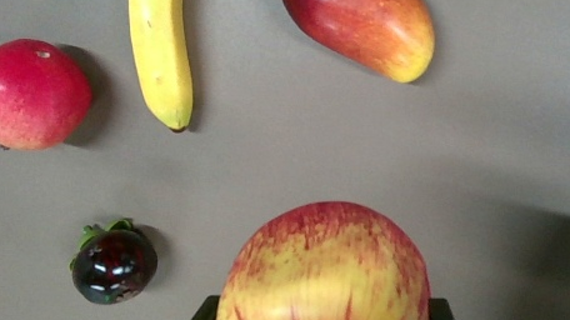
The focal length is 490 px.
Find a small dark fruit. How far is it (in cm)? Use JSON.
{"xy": [115, 264], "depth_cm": 37.1}
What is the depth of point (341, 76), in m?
0.37
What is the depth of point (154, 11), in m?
0.33
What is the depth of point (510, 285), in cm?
39.9
